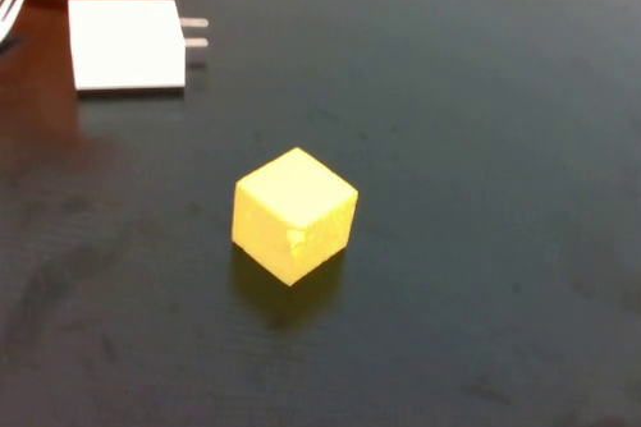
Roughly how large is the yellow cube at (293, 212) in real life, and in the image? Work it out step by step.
Real size ≈ 5.0 cm
Opposite edges: (255, 260), (328, 169)
Size in pixels = √((328 − 255)² + (260 − 169)²) = 117 px
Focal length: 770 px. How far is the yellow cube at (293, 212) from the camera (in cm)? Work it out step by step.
Depth = focal length × real size ÷ size in pixels = 770 × 5.0 ÷ 117 = 32.9 cm
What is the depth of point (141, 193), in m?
0.34
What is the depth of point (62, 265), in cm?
30.8
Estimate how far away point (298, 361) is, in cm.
30.3
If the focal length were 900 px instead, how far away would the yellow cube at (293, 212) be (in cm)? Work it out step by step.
Depth = focal length × real size ÷ size in pixels = 900 × 5.0 ÷ 117 = 38.5 cm
